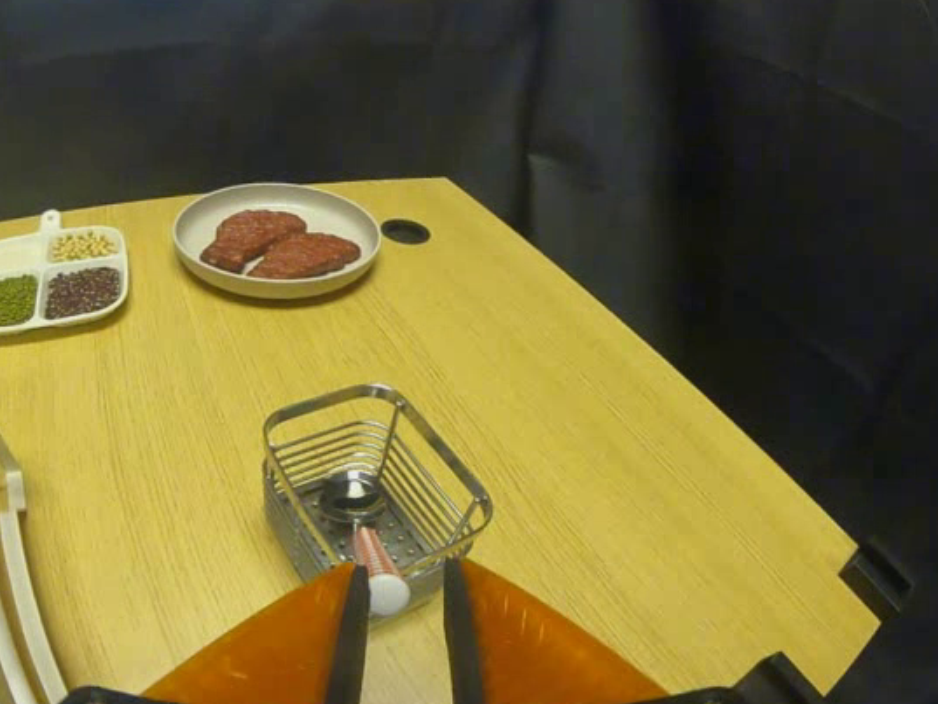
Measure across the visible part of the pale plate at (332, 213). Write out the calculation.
Real span: about 20.5 cm
Opposite edges: (173, 241), (379, 241)
Span in the image = 379 - 173 = 206 px
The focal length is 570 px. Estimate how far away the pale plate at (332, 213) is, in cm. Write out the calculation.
Distance from the camera = focal length * real span / span in the image = 570 * 20.5 / 206 = 56.7 cm
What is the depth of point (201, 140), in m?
0.727
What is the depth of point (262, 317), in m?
0.466
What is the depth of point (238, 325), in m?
0.451
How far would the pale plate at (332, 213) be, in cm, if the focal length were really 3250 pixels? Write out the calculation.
Distance from the camera = focal length * real span / span in the image = 3250 * 20.5 / 206 = 323.4 cm
